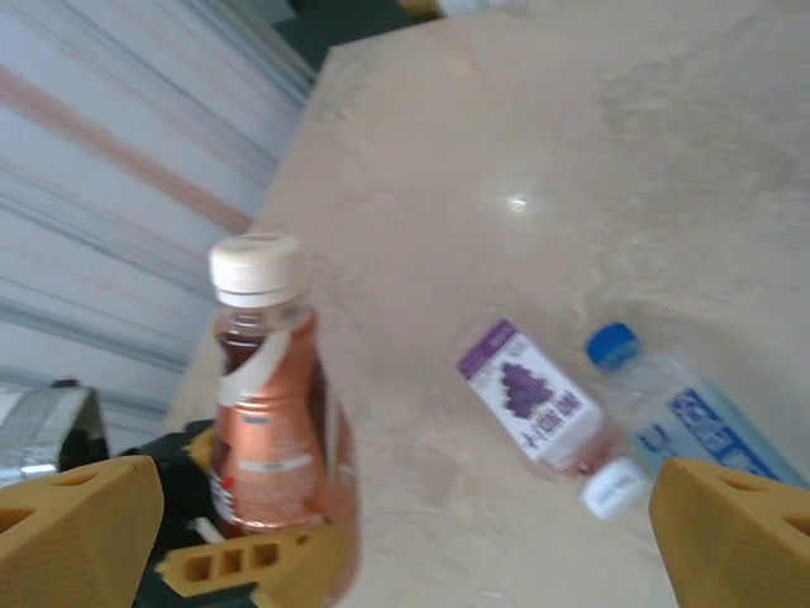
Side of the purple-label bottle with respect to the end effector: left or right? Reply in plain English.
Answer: It's right for the purple-label bottle.
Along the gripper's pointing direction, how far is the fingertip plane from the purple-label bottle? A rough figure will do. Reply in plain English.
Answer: 197 millimetres ahead.
